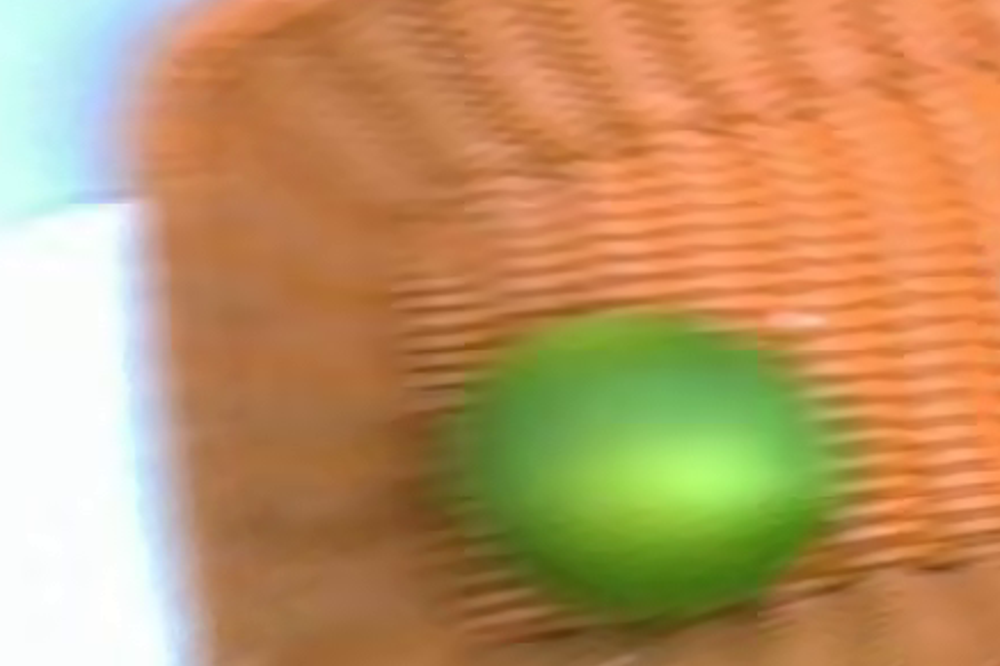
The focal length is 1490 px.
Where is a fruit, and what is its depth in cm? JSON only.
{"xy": [639, 461], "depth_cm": 30.2}
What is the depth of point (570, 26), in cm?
36.0
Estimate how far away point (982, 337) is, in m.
0.352
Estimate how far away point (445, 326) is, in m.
0.394
